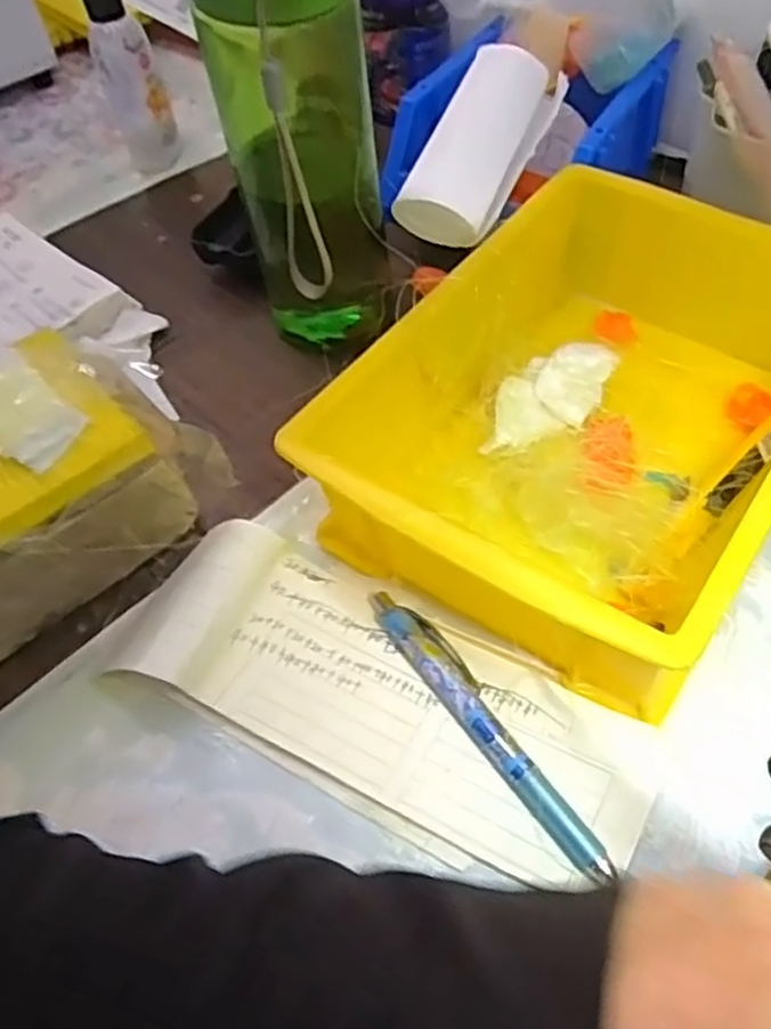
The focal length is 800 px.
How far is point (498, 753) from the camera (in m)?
0.304
